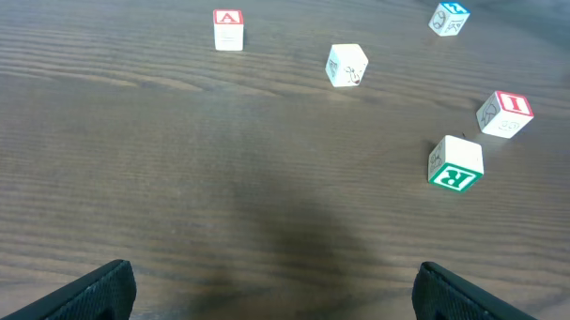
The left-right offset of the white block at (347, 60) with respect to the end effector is seven centimetres right.
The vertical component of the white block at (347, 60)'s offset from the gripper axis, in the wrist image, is four centimetres up.
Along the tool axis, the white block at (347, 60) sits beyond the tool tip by twenty-four centimetres.
